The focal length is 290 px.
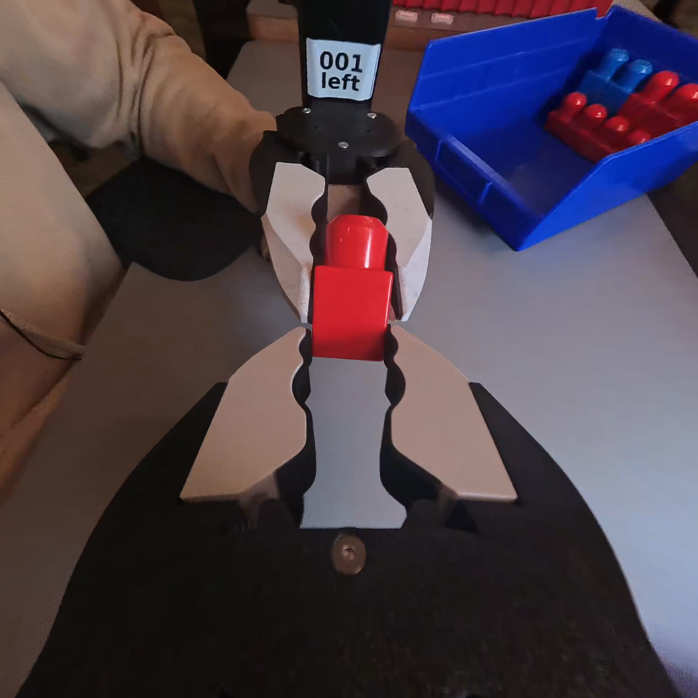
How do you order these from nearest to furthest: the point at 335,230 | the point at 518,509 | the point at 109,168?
the point at 518,509, the point at 335,230, the point at 109,168

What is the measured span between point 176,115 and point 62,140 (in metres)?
0.124

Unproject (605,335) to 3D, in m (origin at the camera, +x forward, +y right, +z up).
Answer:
(0.261, 0.228, 0.012)

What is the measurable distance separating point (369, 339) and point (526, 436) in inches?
2.60

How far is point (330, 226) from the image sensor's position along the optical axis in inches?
4.66

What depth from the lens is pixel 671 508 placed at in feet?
0.653

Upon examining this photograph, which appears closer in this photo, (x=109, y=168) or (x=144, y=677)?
(x=144, y=677)

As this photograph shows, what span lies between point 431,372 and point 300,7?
181mm

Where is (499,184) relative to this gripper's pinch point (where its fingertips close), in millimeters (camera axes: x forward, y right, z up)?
(126, 139, 143)

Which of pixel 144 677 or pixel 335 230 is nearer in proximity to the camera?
pixel 144 677

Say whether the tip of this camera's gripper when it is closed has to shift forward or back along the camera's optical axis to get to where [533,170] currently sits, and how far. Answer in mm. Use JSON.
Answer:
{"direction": "forward", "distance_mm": 221}

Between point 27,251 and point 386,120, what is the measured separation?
0.267 metres

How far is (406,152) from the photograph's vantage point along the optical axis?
0.562ft

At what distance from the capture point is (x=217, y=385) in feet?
0.305

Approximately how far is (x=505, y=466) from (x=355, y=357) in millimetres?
71

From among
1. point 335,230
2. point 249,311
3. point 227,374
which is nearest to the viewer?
point 335,230

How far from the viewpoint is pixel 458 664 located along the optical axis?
39 millimetres

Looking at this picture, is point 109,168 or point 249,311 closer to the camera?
point 249,311

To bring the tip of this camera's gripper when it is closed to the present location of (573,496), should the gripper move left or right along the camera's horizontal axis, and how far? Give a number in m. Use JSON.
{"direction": "right", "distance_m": 0.048}

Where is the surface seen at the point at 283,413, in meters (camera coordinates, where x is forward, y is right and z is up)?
(0.082, -0.018, -0.018)

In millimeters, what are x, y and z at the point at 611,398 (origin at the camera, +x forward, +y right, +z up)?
(234, 209, -40)

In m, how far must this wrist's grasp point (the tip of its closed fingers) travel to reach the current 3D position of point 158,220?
0.251

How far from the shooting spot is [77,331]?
245 mm

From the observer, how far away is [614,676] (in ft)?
0.125

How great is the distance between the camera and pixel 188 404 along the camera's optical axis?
21.9cm

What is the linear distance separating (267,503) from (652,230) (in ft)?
1.547

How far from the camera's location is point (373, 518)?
0.623 feet
